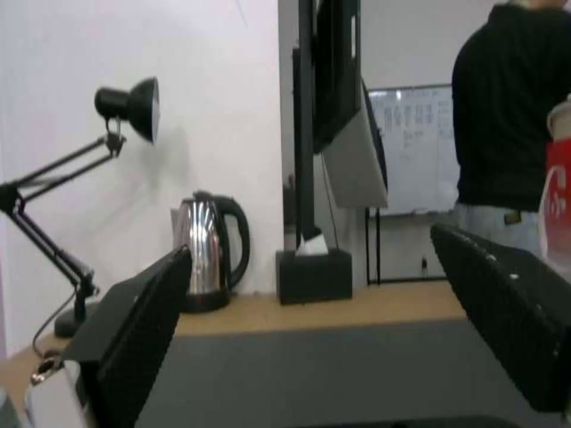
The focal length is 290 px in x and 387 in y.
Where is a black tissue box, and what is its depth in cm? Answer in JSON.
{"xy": [308, 278], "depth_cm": 73.6}
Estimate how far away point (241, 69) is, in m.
0.794
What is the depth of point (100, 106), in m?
0.604
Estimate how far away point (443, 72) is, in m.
2.569
